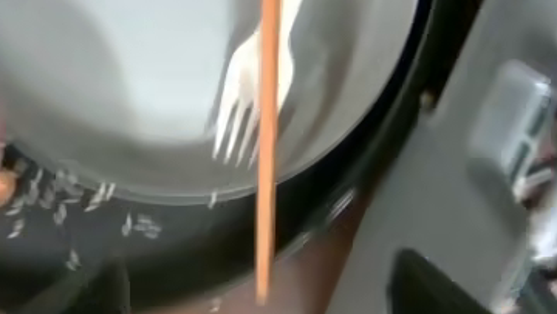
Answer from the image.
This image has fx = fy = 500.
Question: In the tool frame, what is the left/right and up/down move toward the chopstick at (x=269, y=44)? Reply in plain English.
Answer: Move 7 mm to the right and 10 mm up to align with the chopstick at (x=269, y=44).

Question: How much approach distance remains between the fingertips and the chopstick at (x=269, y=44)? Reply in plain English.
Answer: 102 mm in the pointing direction.

